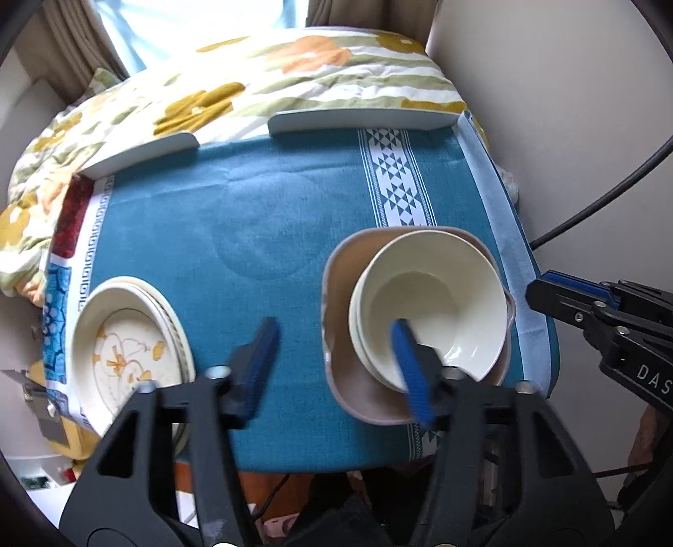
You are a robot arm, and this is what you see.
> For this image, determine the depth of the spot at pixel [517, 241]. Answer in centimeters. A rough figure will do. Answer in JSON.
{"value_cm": 23}
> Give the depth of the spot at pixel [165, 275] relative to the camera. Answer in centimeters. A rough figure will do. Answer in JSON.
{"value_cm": 24}
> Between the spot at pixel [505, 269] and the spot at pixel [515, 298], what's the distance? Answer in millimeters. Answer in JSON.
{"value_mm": 34}
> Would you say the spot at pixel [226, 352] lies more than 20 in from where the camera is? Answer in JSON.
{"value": false}
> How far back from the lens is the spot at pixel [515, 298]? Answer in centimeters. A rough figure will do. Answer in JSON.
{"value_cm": 24}
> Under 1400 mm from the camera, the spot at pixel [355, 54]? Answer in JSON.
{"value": true}
